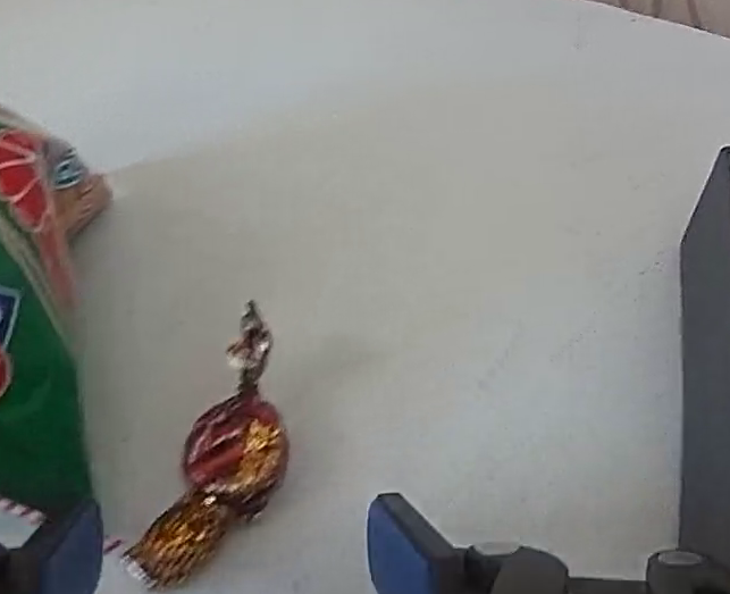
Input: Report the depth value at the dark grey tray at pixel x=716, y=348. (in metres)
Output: ~0.195 m
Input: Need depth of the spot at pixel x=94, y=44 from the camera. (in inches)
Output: ~11.8 in
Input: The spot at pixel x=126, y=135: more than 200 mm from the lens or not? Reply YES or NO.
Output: YES
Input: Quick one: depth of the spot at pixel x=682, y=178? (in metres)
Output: ~0.274 m
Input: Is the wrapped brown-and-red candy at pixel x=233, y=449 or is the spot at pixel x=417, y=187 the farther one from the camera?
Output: The spot at pixel x=417, y=187
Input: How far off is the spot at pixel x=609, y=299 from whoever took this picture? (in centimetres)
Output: ~23.8 cm
